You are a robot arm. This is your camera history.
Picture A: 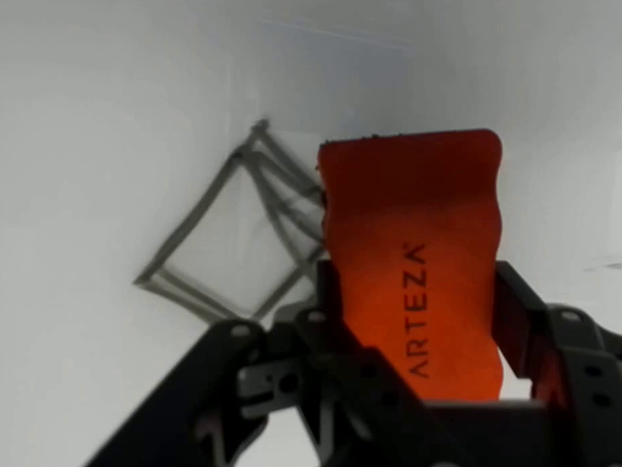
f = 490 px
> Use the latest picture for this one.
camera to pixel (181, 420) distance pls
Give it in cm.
8.9 centimetres
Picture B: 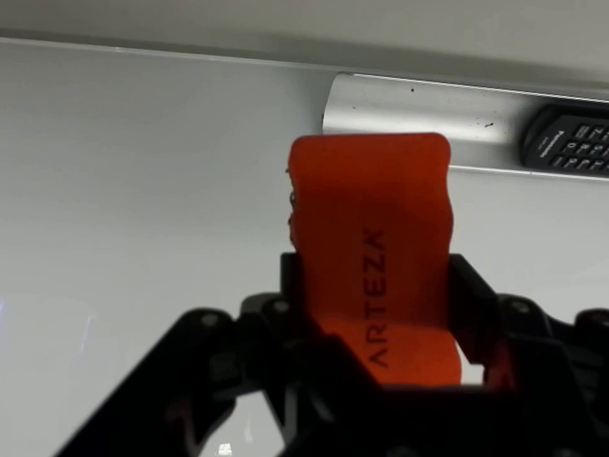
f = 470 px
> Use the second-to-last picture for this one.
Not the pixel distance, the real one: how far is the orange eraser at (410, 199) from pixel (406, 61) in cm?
8.3 centimetres
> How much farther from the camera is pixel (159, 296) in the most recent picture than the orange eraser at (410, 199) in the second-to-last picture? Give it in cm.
19.4 centimetres
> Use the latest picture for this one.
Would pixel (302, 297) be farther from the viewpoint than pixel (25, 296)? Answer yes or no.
No
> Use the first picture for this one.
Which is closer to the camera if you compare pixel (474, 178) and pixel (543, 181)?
Pixel (474, 178)
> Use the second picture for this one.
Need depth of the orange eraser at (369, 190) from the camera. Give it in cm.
15.7 centimetres
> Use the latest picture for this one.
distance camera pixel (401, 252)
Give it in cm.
15.6 centimetres
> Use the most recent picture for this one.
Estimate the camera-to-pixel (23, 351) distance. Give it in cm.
34.0 centimetres
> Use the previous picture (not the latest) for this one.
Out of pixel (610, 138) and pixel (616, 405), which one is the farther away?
Pixel (610, 138)
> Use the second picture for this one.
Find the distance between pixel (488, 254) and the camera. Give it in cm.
37.4 centimetres
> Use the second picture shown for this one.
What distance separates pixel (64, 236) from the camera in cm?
33.8 centimetres
